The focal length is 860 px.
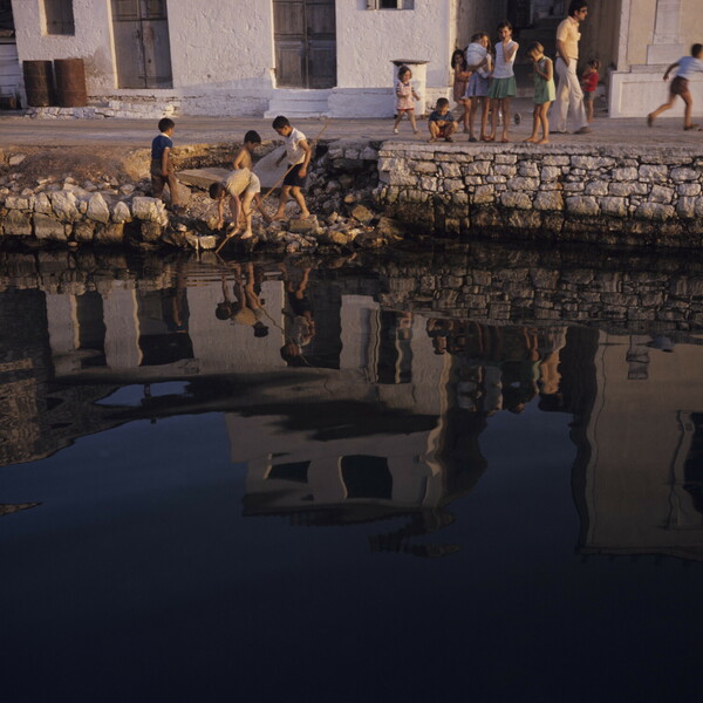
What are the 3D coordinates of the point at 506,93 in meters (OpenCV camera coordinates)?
(1.87, -3.12, 10.33)

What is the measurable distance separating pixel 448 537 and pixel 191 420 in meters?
1.97

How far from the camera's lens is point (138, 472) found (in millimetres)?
4645

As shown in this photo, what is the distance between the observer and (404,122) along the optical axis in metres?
14.3

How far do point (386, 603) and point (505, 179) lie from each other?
7554mm

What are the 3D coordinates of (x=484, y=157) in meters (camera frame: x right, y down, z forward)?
(1.60, -2.33, 10.27)

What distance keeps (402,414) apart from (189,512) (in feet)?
5.50

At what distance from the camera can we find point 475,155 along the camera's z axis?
10297 mm

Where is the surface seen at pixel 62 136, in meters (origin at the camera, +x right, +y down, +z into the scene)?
(-4.35, -3.23, 12.87)

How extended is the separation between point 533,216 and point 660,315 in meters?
3.08

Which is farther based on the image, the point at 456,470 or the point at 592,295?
the point at 592,295

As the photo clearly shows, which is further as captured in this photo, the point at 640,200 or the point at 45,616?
the point at 640,200

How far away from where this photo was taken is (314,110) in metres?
15.9

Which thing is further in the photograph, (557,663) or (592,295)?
(592,295)

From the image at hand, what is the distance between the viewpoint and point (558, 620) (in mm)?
3469

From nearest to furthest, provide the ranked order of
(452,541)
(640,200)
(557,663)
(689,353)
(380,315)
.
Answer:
(557,663) < (452,541) < (689,353) < (380,315) < (640,200)

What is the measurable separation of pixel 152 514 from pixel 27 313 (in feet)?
13.7

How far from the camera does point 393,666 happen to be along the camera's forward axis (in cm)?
322

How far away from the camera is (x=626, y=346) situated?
6.65 m

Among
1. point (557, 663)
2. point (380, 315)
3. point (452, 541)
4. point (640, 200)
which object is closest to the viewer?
point (557, 663)

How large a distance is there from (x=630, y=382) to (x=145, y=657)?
384cm

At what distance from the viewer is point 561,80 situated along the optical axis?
1059 cm

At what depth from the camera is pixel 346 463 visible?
15.5ft
